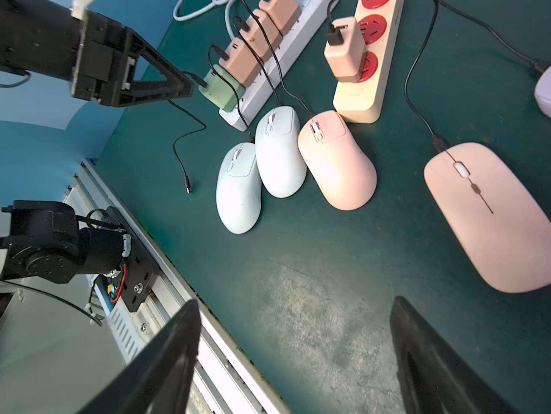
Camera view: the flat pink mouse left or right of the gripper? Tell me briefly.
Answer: Going by the photo, right.
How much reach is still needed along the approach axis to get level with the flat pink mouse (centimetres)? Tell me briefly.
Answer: About 10.1 cm, forward only.
